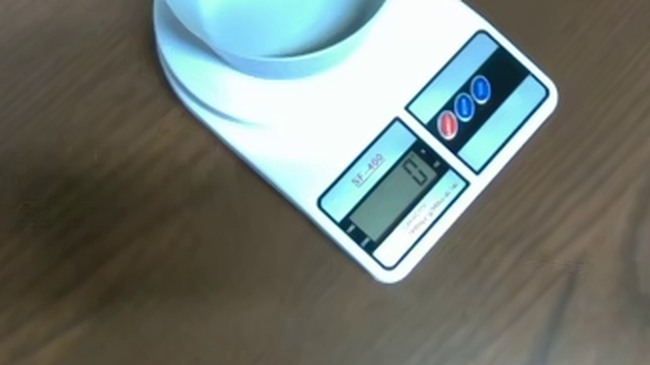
The distance between the lens and the spot at 481,307 is 334 millimetres.
The distance of the spot at 481,307 from the spot at 267,253 is about 123 millimetres.
Along the camera's viewing axis, the spot at 398,248 is 330 millimetres out.
The spot at 103,276 has a depth from the camera of 348 millimetres.
Seen from the camera, the spot at 257,288 lies at a depth of 342 millimetres.
The image puts the spot at 451,200 at a depth of 338 millimetres.
The image puts the spot at 267,253 at a depth of 348 millimetres.
